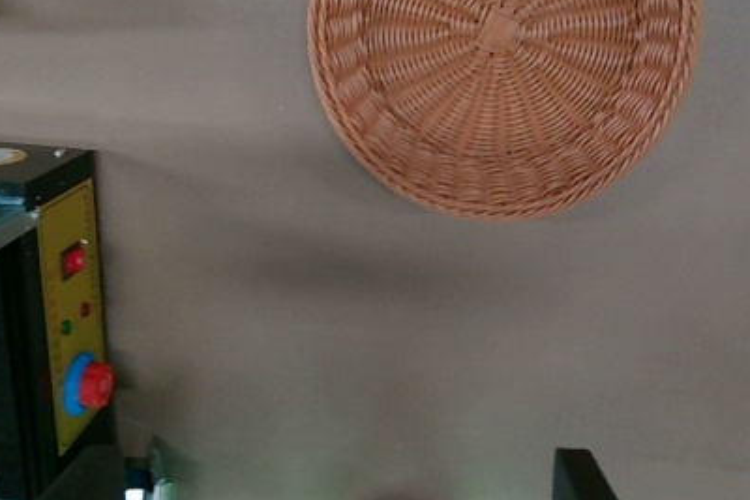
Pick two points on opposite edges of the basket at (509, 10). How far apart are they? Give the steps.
Real size ≈ 28.7 cm
Edges: (310, 18), (700, 18)
Size in pixels = 700 − 310 = 390 px
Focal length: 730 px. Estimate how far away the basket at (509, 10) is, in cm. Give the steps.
Distance from the camera = focal length × real size ÷ size in pixels = 730 × 28.7 ÷ 390 = 53.7 cm
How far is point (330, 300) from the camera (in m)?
0.69
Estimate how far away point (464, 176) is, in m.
0.61
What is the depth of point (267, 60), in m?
0.62
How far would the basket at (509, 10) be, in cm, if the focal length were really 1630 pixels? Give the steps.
Distance from the camera = focal length × real size ÷ size in pixels = 1630 × 28.7 ÷ 390 = 120.0 cm
